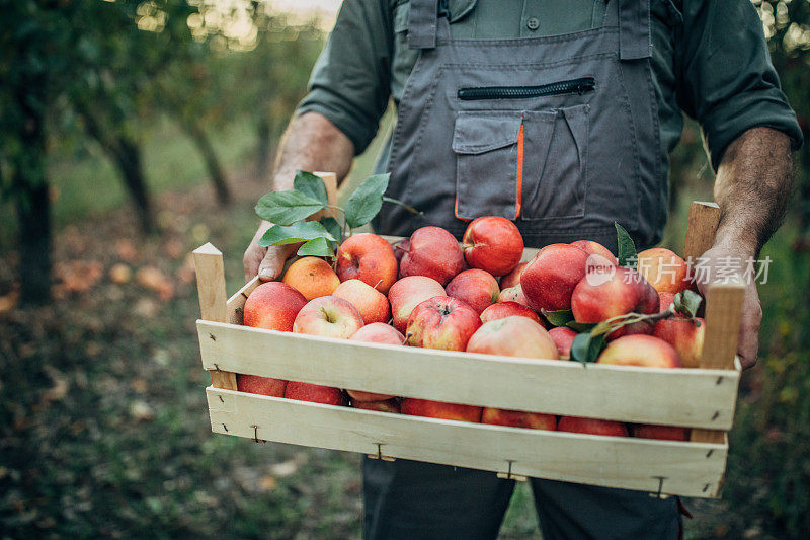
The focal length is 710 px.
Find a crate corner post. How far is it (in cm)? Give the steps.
Location: (213, 300)
Endpoints: (206, 244), (226, 389)
Size in pixels = sqrt((226 - 206)^2 + (389 - 244)^2) = 146 px
Actual size: about 14.0 cm
Depth = focal length * actual size / size in pixels = 710 * 14.0 / 146 = 68.1 cm
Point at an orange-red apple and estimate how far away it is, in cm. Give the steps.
Location: (513, 338)
Endpoints: (470, 337), (553, 341)
Size in pixels = sqrt((553 - 470)^2 + (341 - 337)^2) = 83 px
Actual size: about 7.6 cm
Depth = focal length * actual size / size in pixels = 710 * 7.6 / 83 = 65.0 cm
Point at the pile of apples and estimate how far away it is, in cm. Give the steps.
Location: (476, 313)
Endpoints: (245, 305), (703, 325)
Size in pixels = sqrt((703 - 245)^2 + (325 - 305)^2) = 458 px
Actual size: about 46.4 cm
Depth = focal length * actual size / size in pixels = 710 * 46.4 / 458 = 71.9 cm
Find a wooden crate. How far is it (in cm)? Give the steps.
Location: (482, 389)
Endpoints: (203, 365), (733, 413)
Size in pixels = sqrt((733 - 203)^2 + (413 - 365)^2) = 532 px
Actual size: about 47.5 cm
Depth = focal length * actual size / size in pixels = 710 * 47.5 / 532 = 63.4 cm
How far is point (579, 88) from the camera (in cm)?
82.6
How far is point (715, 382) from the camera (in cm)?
58.3
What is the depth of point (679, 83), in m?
0.904
